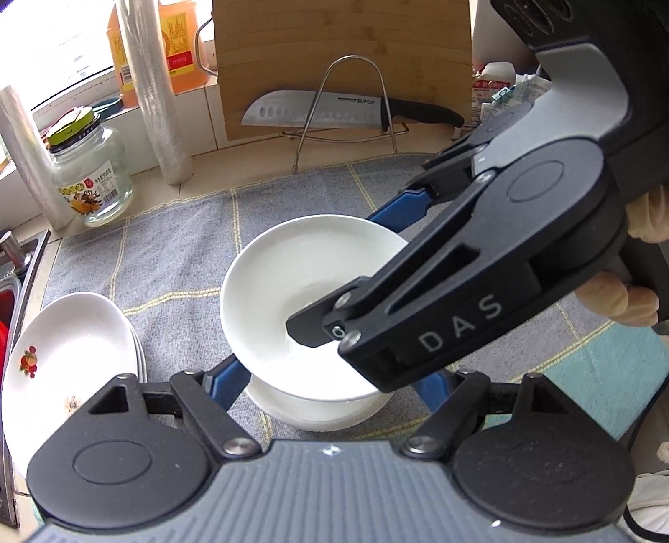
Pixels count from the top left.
Q: Is the point at (203, 63) more in the foreground than the white bowl near (301, 272)?
A: No.
Q: Estimate the distance from the camera to the knife near (326, 110). (in centimetres)
A: 33.9 cm.
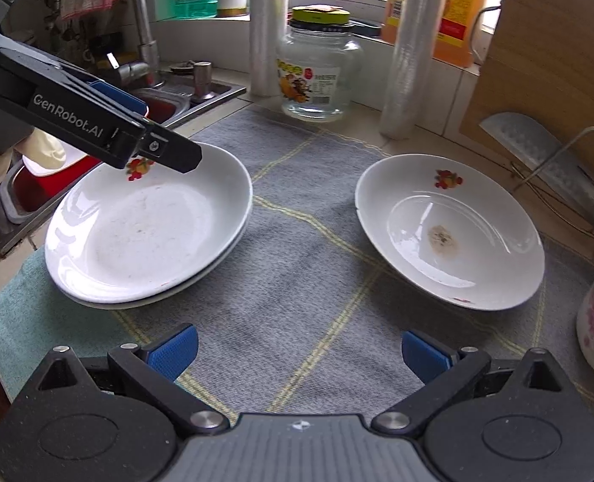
Q: Is the grey cloth near (312, 303) more in the foreground than the point at (152, 398)?
A: No.
Q: Estimate the distance from the camera to the point at (429, 312). (in centimetres)
A: 21.5 cm.
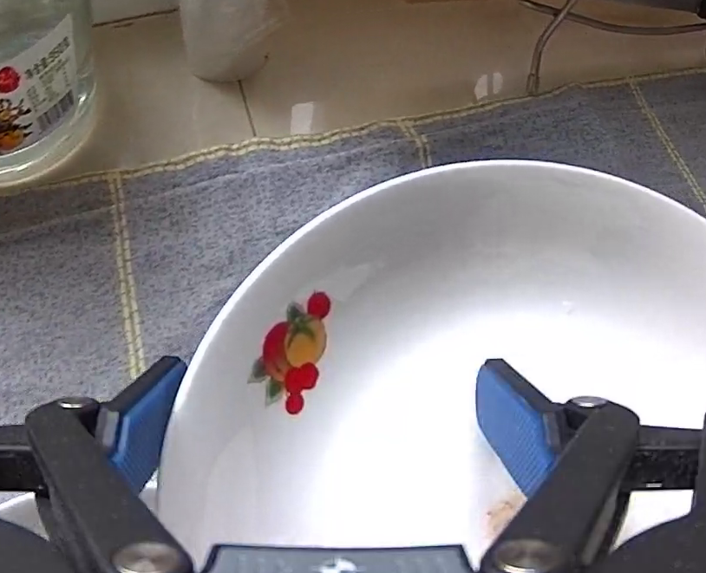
Q: Is the point at (186, 405) more in the foreground than the grey mat near (15, 276)?
A: Yes.
Q: Estimate the distance from the camera to the point at (576, 35). (in centimetres)
A: 36.6 cm.
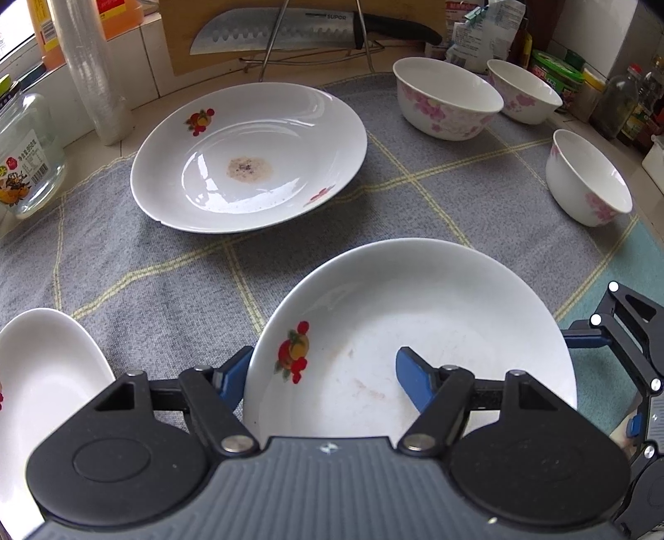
Q: Is the point at (415, 111) more in the foreground than the grey checked cloth near (166, 283)?
A: No.
Q: Estimate the distance from the camera to the point at (119, 205). (in centimetres)
A: 20.9 cm.
